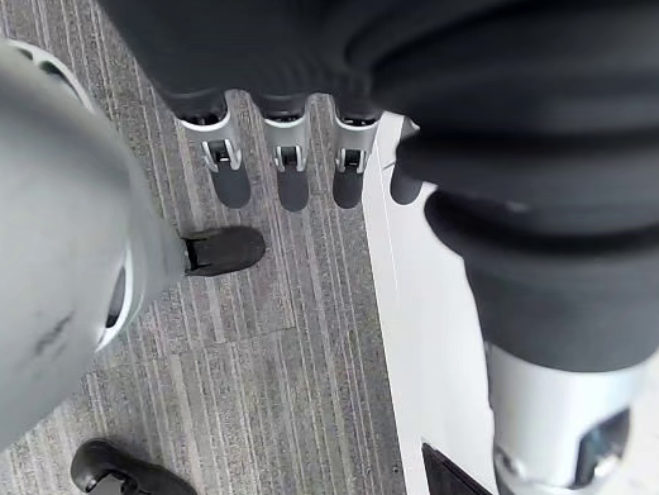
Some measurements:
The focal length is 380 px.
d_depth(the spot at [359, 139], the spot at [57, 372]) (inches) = 1.1
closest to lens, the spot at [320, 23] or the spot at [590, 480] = spot at [320, 23]
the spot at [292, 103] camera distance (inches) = 5.9
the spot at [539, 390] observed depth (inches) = 3.1
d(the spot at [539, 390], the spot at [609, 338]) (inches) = 0.7
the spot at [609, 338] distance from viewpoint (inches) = 2.7
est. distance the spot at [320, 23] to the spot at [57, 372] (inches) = 5.4
